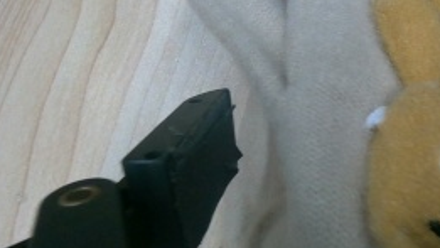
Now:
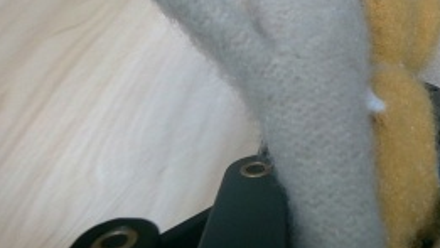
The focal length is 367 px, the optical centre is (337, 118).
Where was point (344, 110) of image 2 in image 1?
moved
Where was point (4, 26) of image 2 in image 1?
out of view
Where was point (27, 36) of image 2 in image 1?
out of view
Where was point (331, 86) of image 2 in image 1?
moved
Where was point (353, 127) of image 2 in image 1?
moved
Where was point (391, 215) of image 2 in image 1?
moved
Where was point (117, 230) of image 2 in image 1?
on the gripper
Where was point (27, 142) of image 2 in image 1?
out of view
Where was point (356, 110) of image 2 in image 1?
moved
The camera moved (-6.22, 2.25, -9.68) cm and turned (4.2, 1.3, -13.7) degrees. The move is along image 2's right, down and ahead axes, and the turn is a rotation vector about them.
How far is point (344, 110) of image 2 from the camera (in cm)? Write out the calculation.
In image 1: it moved, so can't triangulate
Depth ≈ 6.9 cm
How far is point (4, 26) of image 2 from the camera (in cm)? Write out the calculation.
In image 1: out of view, so can't triangulate
Depth ≈ 22.1 cm
